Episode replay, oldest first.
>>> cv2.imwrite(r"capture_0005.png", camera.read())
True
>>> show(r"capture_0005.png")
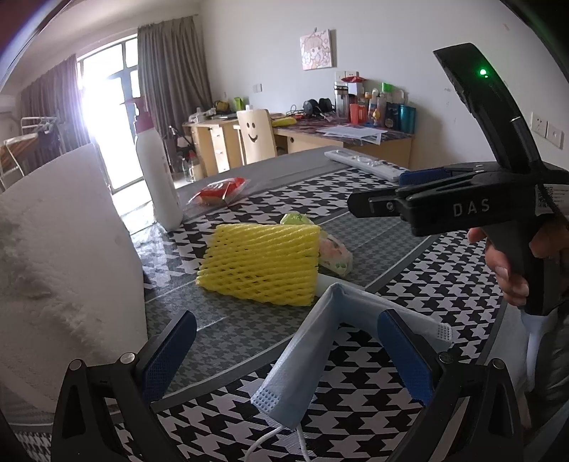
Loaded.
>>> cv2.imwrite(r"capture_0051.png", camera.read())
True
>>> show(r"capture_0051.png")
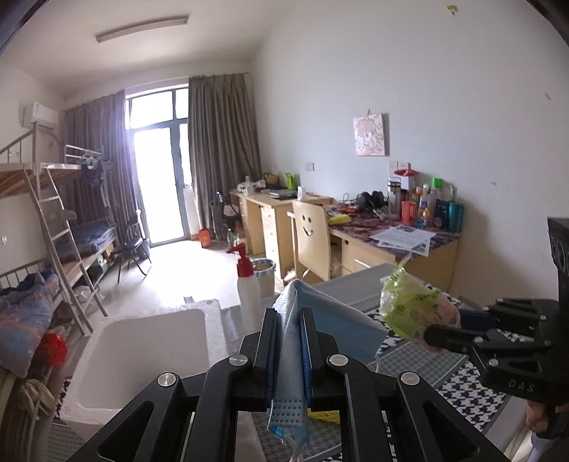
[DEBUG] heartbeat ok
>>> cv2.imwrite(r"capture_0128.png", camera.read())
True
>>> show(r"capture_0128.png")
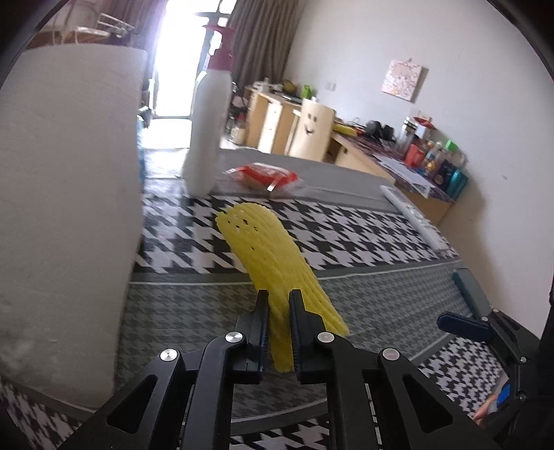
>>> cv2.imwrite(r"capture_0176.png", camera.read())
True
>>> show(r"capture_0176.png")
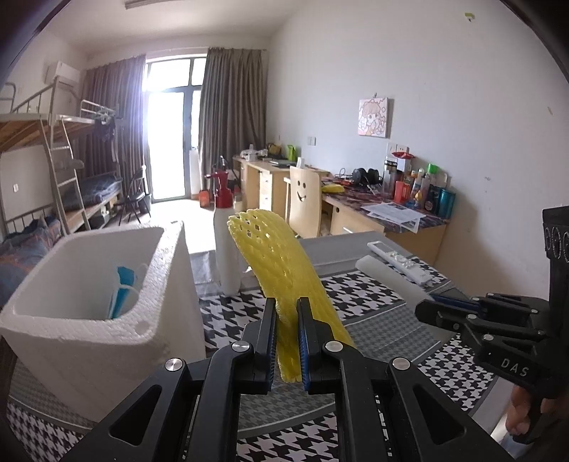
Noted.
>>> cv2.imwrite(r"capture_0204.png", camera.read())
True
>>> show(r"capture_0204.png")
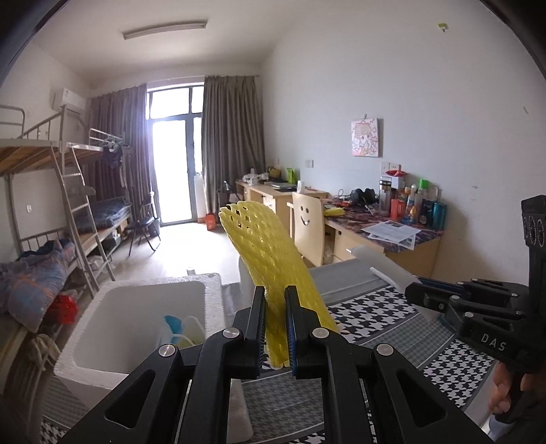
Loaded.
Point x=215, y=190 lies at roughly 138.3 in from the camera.
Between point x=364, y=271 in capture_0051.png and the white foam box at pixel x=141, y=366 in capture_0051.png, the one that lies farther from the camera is point x=364, y=271 in capture_0051.png.
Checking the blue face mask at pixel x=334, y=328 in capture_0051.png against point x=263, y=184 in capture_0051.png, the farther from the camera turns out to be point x=263, y=184 in capture_0051.png.
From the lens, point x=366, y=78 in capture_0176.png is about 47.3 in away.
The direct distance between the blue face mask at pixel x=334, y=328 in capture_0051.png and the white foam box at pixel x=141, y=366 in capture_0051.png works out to 10.9 in.
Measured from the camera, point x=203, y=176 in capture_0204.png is 135.5 in away.
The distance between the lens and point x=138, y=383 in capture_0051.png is 9.0 in.
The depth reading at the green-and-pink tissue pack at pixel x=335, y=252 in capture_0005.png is 7.3 in.
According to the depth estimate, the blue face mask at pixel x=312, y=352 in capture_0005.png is 4.4 in from the camera.
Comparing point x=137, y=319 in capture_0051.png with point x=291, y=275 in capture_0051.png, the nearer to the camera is point x=137, y=319 in capture_0051.png.
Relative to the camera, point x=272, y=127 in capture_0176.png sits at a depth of 119.6 in.
